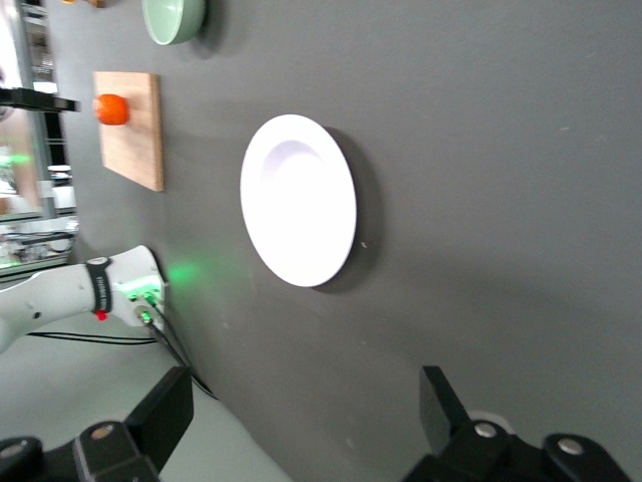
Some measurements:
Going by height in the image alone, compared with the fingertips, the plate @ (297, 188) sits higher.
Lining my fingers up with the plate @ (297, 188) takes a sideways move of 21 mm to the left.
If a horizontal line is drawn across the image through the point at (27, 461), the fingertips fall above it.
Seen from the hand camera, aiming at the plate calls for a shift up.
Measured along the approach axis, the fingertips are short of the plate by 372 mm.
